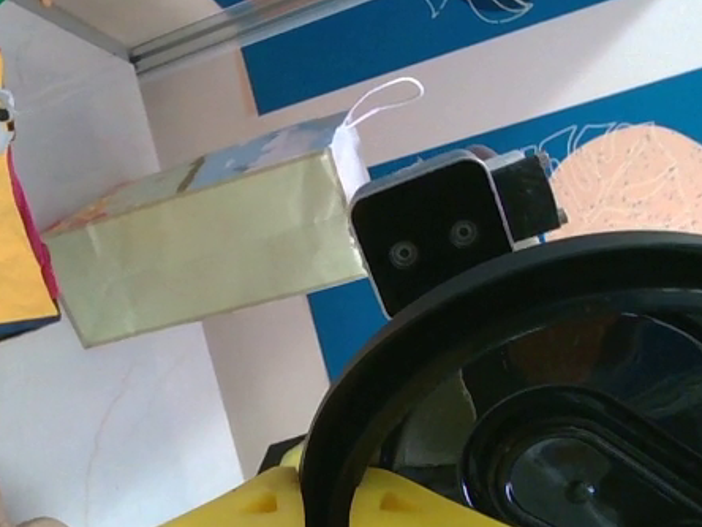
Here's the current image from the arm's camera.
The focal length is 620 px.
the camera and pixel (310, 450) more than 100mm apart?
no
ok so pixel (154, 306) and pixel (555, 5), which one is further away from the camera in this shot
pixel (555, 5)
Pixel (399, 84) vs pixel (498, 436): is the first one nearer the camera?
no
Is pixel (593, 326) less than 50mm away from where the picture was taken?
no
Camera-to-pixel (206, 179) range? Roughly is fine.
about 499mm
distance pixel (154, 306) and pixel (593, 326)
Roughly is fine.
about 478mm
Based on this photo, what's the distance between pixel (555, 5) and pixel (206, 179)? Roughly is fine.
about 532mm
